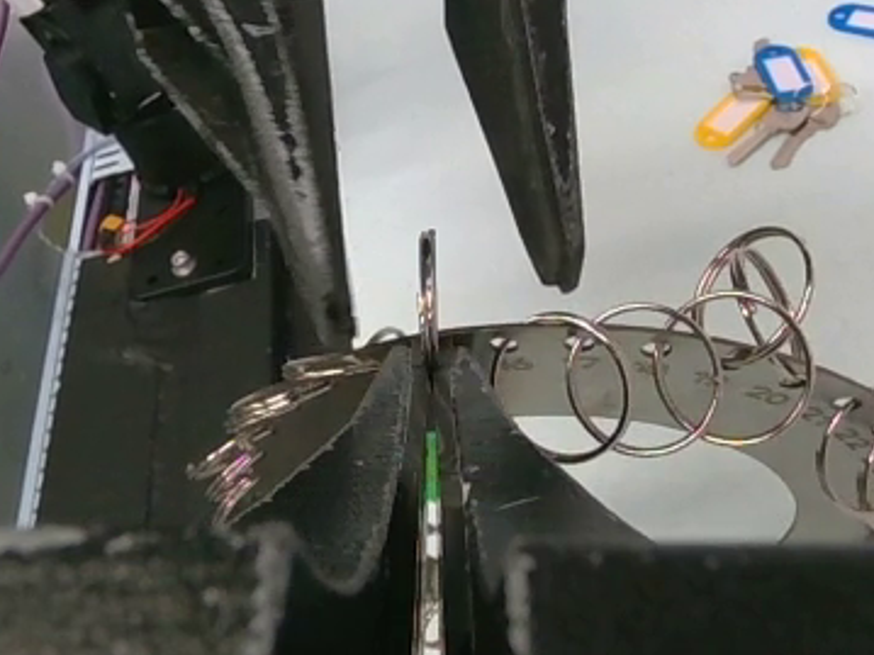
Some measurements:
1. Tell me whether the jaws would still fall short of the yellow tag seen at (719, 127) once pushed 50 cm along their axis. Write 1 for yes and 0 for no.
0
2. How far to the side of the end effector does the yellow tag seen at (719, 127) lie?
14.7 cm right.
